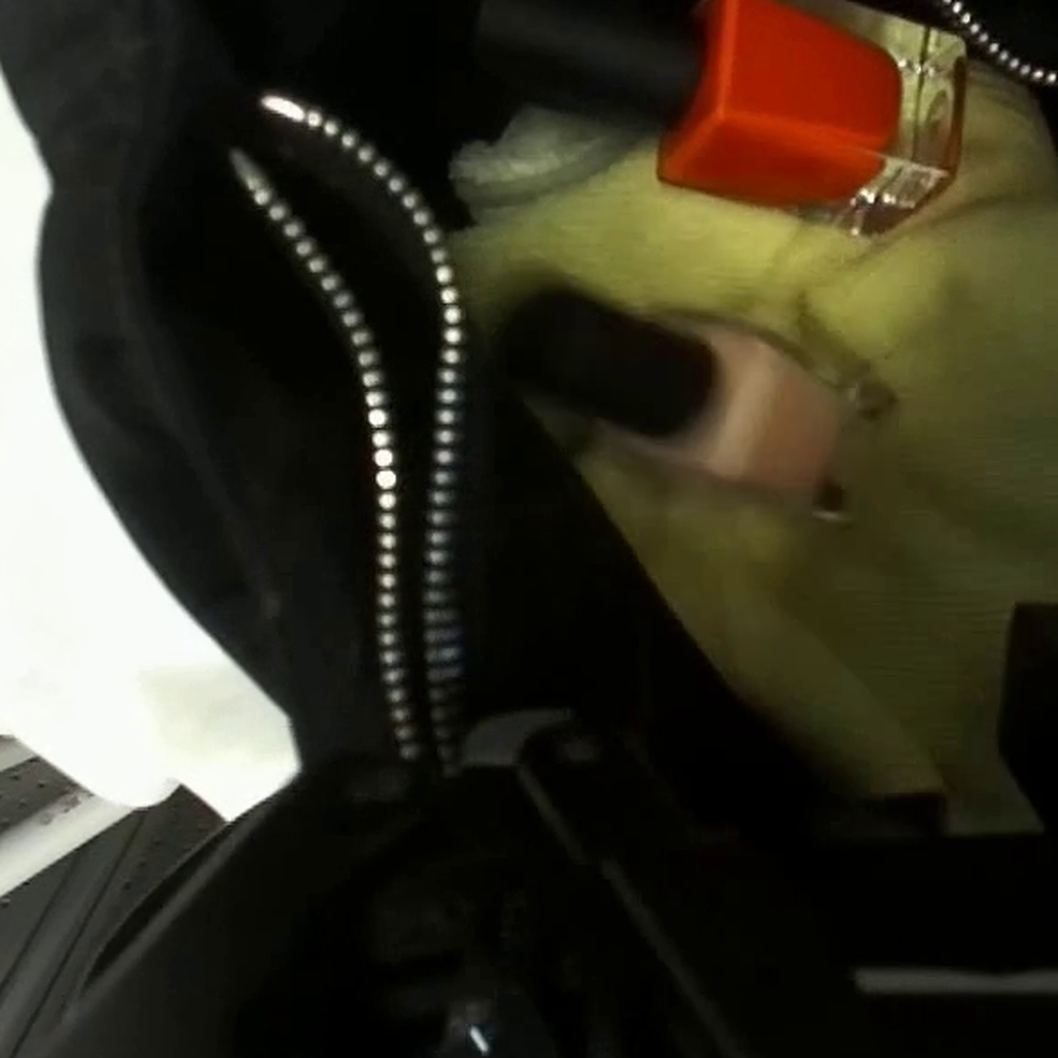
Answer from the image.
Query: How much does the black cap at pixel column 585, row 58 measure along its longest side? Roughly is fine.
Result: Roughly 3 cm at its longest.
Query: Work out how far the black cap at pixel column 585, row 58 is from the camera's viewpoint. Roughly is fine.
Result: Roughly 21 cm.
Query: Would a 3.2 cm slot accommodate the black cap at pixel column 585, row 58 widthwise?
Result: Yes.
